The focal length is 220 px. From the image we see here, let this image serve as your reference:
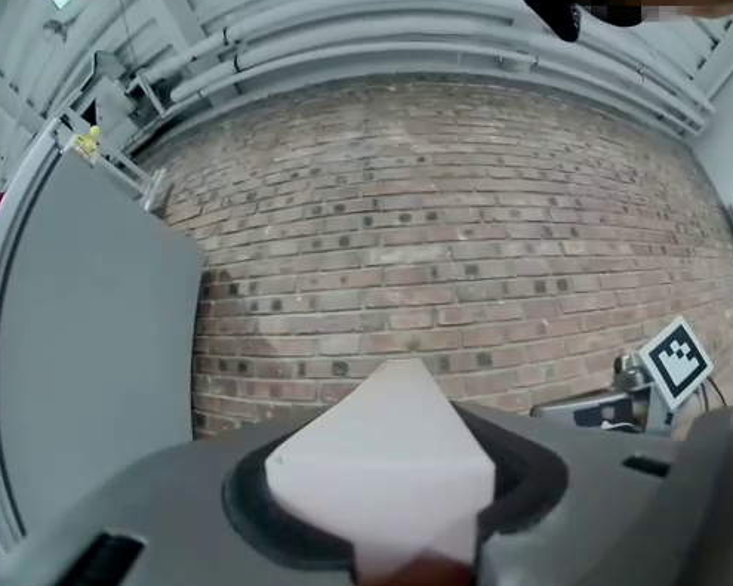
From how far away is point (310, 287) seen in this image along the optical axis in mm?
618

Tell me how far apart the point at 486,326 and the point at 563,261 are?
1.102 ft

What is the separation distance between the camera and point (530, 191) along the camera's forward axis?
594mm

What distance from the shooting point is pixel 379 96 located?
82.6 centimetres

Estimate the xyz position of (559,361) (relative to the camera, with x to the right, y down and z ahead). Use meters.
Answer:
(0.506, 0.185, 0.455)

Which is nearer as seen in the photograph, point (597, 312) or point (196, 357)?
point (597, 312)

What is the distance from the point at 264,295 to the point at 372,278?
32.2cm

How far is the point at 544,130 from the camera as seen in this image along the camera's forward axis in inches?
26.04

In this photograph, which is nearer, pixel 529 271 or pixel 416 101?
pixel 529 271

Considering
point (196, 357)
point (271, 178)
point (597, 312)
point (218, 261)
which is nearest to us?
point (597, 312)

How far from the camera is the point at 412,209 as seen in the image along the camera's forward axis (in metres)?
0.635

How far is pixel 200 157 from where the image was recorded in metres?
0.910

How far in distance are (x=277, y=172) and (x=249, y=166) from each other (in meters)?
0.167

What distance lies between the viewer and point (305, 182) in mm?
727

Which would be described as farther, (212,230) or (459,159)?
(212,230)

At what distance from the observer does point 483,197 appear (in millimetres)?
611

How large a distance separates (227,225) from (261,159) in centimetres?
31.9

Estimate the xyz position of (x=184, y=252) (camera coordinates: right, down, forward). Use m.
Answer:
(-0.519, -0.115, 0.548)

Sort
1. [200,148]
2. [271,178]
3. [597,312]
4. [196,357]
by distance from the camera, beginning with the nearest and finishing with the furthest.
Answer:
[597,312], [196,357], [271,178], [200,148]

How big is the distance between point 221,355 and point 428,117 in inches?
44.50

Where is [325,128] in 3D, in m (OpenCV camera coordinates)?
(-0.183, -0.679, 0.803)

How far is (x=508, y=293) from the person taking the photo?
526 millimetres

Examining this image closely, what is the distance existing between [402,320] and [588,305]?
22.16 inches
